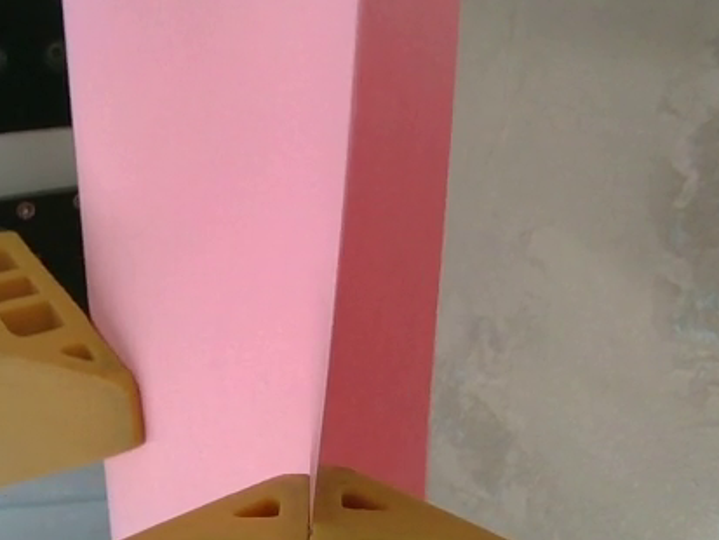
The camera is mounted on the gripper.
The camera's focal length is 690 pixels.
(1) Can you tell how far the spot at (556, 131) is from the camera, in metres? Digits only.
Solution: 0.32
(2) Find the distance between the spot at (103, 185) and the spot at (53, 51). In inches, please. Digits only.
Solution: 2
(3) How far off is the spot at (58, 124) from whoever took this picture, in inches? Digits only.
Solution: 7
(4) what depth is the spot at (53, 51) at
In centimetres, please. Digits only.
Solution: 17
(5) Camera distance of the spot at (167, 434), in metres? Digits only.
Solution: 0.13
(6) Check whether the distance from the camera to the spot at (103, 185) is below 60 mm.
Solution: No.
